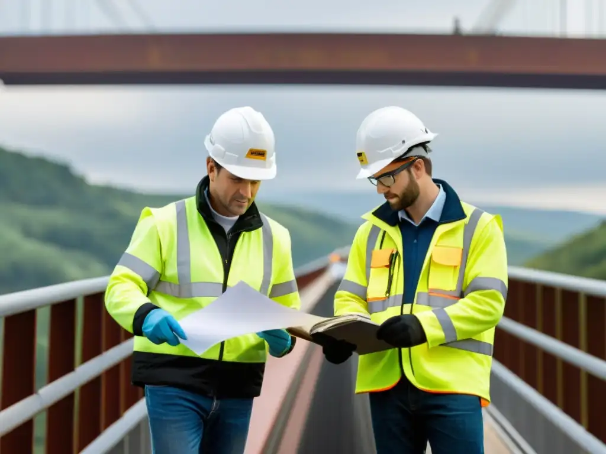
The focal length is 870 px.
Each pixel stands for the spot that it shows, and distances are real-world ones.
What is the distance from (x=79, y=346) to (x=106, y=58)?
4999cm

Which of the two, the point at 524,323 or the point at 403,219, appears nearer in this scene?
the point at 403,219

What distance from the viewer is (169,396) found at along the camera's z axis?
9.86 ft

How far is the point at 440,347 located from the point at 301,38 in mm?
51462

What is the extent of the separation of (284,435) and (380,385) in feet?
10.9

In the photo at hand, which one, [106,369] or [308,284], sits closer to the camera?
[106,369]

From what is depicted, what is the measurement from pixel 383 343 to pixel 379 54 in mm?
51746

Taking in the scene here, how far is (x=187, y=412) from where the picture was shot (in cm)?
301

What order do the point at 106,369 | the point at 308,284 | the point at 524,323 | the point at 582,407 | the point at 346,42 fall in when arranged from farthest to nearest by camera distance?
1. the point at 346,42
2. the point at 308,284
3. the point at 524,323
4. the point at 582,407
5. the point at 106,369

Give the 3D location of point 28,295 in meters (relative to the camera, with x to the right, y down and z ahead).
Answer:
(-0.97, 0.24, 3.08)

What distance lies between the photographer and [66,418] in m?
3.90

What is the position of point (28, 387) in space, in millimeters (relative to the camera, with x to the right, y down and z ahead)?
(-1021, 598, 3248)

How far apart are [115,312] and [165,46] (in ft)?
168

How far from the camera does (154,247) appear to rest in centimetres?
299

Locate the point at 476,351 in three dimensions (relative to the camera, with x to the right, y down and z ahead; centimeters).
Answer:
(61, 44, 308)

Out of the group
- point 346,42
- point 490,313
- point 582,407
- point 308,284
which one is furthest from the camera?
point 346,42

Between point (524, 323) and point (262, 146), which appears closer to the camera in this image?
point (262, 146)

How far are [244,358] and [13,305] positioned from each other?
81 centimetres

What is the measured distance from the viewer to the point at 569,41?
176ft

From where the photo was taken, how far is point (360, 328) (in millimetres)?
2830

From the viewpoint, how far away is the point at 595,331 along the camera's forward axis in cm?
461

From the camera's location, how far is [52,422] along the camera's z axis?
3811 millimetres

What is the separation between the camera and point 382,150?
321 cm
